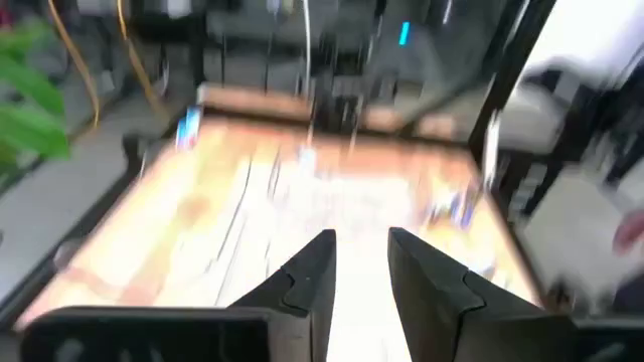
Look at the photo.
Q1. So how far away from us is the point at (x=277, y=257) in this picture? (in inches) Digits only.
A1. 20.1

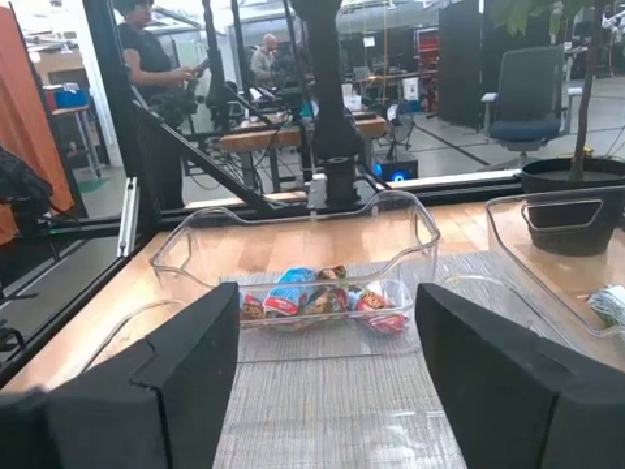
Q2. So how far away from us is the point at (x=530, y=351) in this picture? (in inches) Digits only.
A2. 2.8

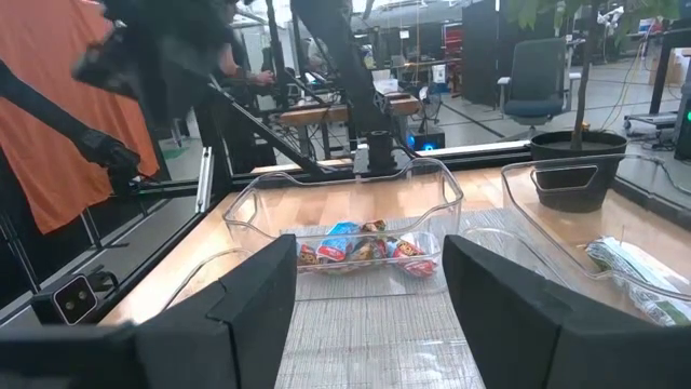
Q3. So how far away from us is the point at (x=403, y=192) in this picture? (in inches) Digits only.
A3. 26.3

